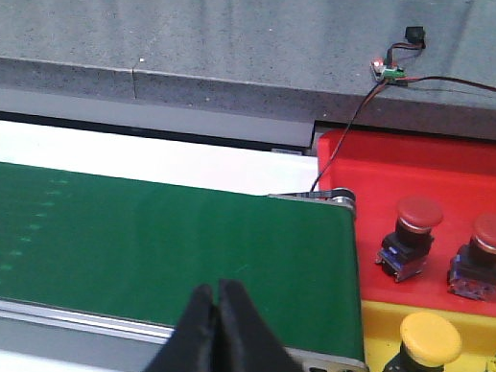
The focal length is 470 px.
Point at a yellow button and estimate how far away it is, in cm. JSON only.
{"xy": [432, 340], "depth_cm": 31.3}
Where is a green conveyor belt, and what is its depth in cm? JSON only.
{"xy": [118, 247], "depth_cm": 37.7}
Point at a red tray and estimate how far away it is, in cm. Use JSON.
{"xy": [475, 177], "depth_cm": 57.2}
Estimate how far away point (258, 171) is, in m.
0.57
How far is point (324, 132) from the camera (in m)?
0.58
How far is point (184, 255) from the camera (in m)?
0.37
